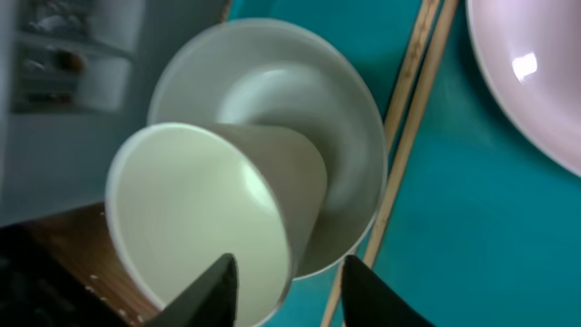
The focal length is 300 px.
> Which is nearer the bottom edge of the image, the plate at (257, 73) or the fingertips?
the fingertips
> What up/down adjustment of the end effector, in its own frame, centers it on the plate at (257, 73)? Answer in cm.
up 5 centimetres
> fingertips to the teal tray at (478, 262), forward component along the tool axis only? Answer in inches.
2 inches
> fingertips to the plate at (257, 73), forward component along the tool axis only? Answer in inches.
4 inches
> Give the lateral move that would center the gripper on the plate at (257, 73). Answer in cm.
left 2 centimetres
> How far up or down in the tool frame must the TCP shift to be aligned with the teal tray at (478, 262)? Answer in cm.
down 4 centimetres
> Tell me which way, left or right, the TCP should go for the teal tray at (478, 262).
right
